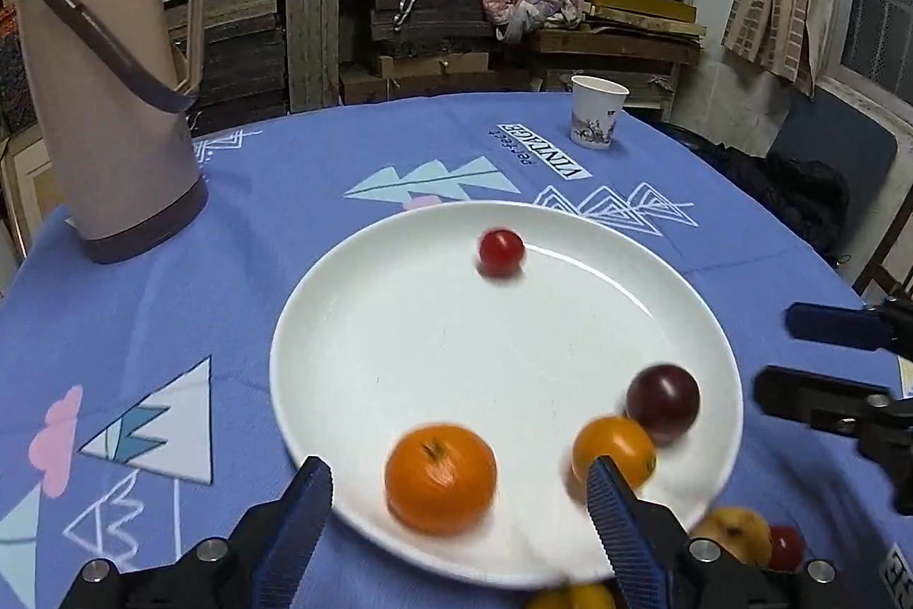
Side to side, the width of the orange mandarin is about 4.4 cm.
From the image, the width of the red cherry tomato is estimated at 3.1 cm.
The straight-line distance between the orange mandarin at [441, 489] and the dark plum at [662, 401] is 11.4 cm.
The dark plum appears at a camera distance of 19.3 cm.
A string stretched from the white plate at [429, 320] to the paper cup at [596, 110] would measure 37.4 cm.
